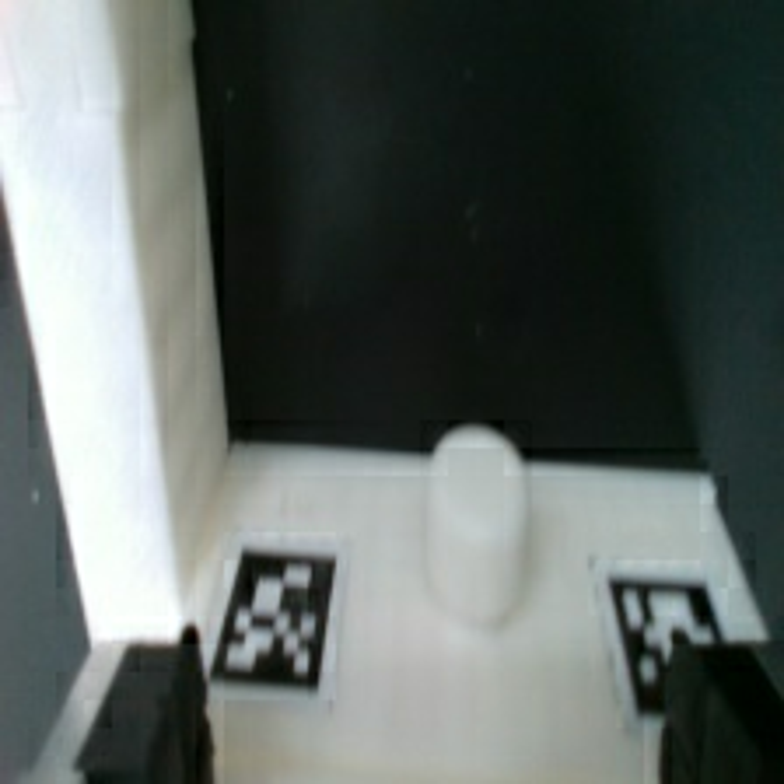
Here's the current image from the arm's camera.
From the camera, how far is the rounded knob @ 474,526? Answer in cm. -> The depth is 10.1 cm.
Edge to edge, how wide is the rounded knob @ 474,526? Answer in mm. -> 18 mm wide.
